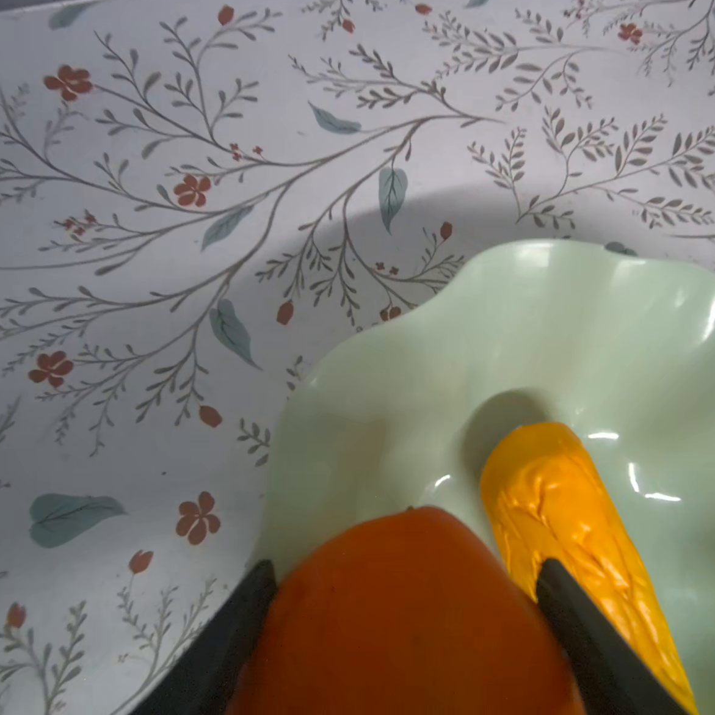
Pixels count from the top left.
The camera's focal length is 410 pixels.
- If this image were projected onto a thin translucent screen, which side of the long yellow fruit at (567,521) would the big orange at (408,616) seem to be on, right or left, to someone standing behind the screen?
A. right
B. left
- A.
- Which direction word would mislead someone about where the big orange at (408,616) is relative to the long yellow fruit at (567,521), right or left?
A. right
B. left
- A.
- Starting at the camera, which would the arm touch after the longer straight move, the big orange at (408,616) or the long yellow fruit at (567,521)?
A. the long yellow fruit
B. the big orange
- A.
